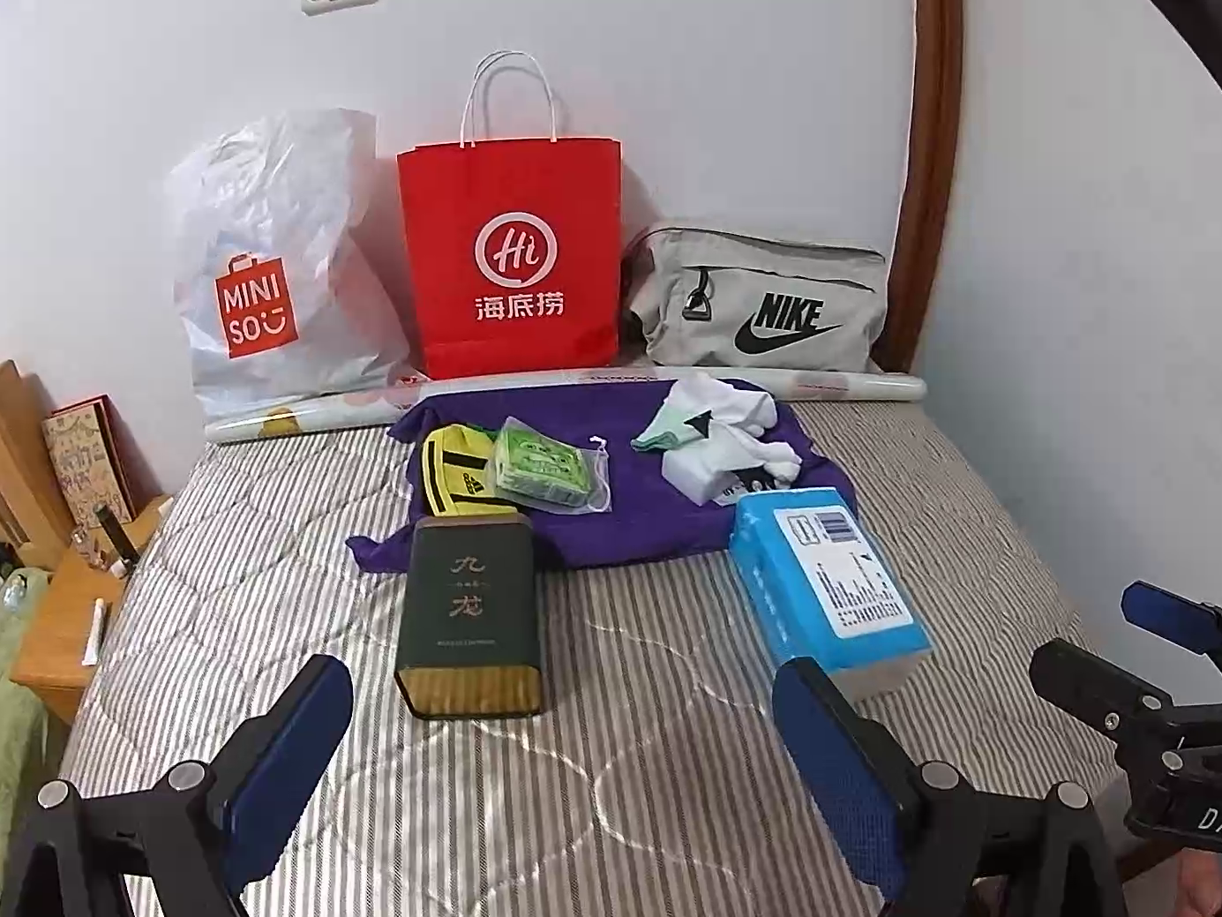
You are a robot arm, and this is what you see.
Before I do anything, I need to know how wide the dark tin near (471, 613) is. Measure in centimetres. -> Best guess: 8 centimetres.
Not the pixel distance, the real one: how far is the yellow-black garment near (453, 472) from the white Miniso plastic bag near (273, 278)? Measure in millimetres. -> Looks like 276 millimetres.
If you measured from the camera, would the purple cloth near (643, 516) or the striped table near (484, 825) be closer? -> That's the striped table.
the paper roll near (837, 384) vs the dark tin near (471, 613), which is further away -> Probably the paper roll.
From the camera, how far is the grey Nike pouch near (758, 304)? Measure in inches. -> That's 22 inches.
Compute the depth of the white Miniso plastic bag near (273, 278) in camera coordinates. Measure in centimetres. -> Roughly 44 centimetres.
